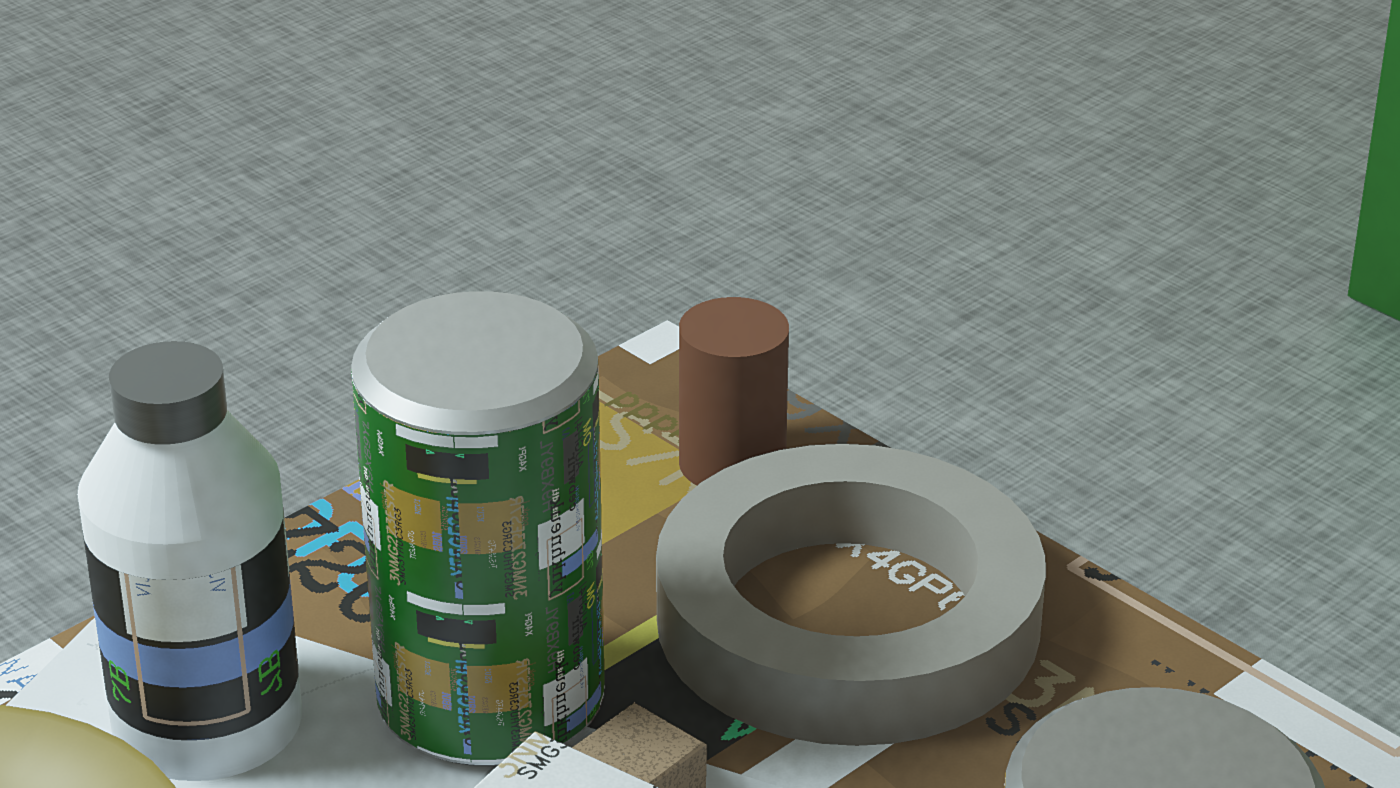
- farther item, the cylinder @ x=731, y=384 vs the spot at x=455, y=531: the cylinder @ x=731, y=384
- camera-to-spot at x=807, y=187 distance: 255.8 cm
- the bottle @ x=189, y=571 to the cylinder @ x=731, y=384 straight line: 20.5 cm
